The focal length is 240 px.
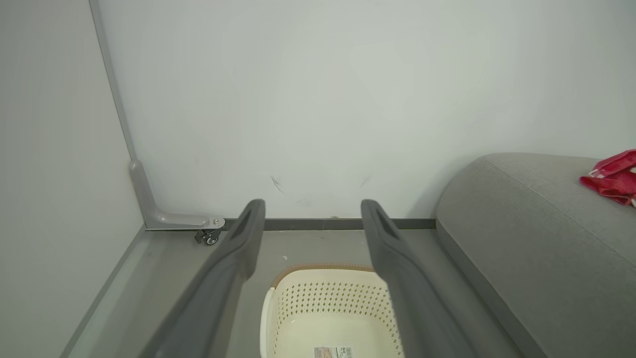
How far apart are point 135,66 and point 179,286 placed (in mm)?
487

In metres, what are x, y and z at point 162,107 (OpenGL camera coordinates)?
(-0.338, 0.146, -0.523)

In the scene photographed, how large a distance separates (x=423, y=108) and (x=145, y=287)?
0.783 metres

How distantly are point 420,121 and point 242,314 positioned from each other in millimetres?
617

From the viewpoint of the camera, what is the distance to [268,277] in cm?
61.3

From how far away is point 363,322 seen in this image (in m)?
0.536

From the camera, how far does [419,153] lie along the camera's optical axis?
0.677m

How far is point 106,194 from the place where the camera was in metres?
0.465

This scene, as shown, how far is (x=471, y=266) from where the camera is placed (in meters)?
0.612

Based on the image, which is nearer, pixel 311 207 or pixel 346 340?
pixel 346 340

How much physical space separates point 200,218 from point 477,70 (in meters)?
0.785

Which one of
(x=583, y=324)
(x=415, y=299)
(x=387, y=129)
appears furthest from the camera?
(x=387, y=129)

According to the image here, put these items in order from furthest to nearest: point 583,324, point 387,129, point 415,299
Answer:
point 387,129
point 583,324
point 415,299

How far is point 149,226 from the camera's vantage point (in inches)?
23.94

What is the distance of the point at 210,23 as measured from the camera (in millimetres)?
452

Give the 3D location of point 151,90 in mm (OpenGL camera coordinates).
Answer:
(-349, 176, -501)

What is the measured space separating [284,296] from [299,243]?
0.788 feet

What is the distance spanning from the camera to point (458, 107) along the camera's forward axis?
610mm

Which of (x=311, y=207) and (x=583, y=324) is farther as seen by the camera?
(x=311, y=207)

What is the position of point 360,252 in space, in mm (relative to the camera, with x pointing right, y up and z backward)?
(126, -229, -720)

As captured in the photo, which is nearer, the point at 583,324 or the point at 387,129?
the point at 583,324

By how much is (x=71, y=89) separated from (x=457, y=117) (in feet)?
2.607

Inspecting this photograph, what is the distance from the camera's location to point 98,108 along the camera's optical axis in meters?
0.430
